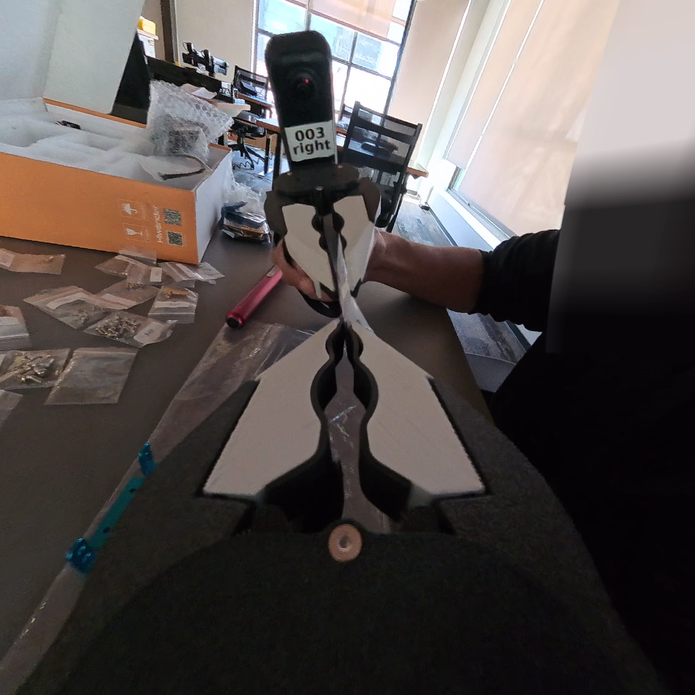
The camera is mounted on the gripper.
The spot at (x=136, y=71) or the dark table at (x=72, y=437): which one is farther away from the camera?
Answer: the spot at (x=136, y=71)
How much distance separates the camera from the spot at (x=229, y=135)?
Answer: 3.87 m
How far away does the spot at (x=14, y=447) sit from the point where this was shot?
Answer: 0.18 m
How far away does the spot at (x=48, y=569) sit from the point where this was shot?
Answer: 0.14 m
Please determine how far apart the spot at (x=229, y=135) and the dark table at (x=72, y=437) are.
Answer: 4.81 m
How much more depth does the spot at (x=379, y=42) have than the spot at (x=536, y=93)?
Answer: 1.59 m
